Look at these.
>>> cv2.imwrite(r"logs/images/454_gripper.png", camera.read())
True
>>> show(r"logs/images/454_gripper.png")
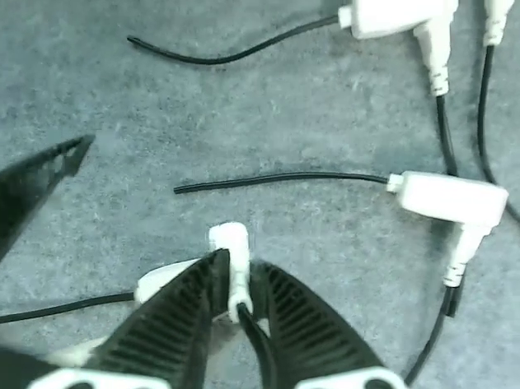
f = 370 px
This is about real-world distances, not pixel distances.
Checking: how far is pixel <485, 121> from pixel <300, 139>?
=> 10.3 centimeters.
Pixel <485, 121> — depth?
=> 20.6 centimeters.
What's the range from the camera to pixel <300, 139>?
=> 22.0 centimeters.
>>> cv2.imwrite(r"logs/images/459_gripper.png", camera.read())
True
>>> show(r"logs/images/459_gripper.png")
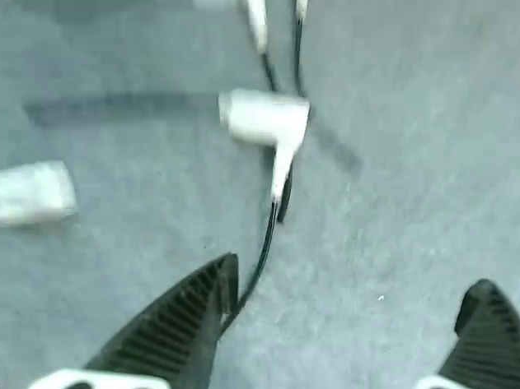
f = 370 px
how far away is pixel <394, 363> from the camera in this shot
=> 26.6 centimeters.
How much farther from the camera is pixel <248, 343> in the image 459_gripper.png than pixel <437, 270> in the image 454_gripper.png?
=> 4.3 centimeters.
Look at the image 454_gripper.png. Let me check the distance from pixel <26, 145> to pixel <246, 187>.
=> 14.2 centimeters.
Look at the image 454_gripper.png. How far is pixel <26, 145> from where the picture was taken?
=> 24.0 centimeters.
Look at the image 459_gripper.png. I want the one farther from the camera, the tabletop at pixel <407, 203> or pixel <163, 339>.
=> The tabletop at pixel <407, 203>.
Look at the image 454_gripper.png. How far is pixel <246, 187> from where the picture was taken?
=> 22.8 centimeters.
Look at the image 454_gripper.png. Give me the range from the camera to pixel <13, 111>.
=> 23.7 centimeters.
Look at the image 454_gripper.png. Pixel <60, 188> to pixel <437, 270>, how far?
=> 24.1 centimeters.
